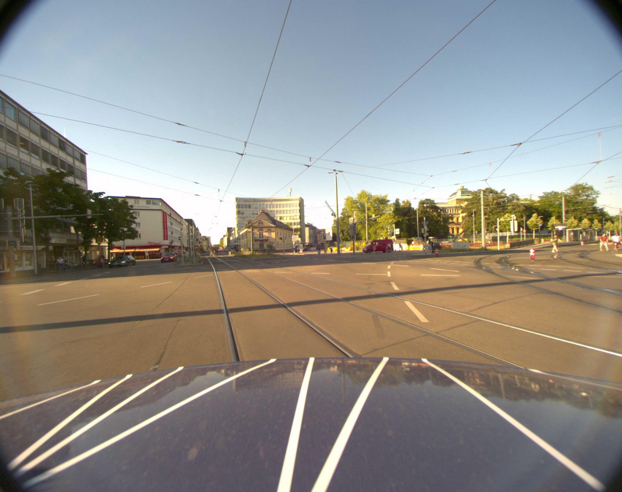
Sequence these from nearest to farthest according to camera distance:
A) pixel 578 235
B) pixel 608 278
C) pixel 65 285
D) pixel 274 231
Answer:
1. pixel 608 278
2. pixel 65 285
3. pixel 578 235
4. pixel 274 231

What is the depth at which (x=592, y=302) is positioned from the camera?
18.2 ft

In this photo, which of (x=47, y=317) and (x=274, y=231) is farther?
(x=274, y=231)

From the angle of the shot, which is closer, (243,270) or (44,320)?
(44,320)

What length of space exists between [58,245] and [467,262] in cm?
4624

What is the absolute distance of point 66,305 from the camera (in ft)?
23.2

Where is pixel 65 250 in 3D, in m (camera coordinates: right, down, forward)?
(-36.76, 0.28, 32.60)

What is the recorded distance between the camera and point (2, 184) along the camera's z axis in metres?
23.3

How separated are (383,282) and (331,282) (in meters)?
2.29

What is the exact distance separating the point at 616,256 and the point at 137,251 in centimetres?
7465

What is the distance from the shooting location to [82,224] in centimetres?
3220

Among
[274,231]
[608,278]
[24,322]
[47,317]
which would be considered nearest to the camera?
[24,322]

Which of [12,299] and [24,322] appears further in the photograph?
[12,299]

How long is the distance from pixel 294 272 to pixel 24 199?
2896 centimetres

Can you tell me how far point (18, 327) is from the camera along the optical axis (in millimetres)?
5073

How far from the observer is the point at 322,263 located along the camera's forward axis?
20.3 meters

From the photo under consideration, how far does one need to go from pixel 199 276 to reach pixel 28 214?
938 inches

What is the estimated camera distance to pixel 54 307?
689 centimetres

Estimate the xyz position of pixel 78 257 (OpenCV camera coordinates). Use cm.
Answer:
(-3810, 154, 3562)

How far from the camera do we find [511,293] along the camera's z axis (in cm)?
674

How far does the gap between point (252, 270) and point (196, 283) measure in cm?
573

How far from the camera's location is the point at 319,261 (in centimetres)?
2268

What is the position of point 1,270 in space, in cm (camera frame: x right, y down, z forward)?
(-3270, 227, 2297)
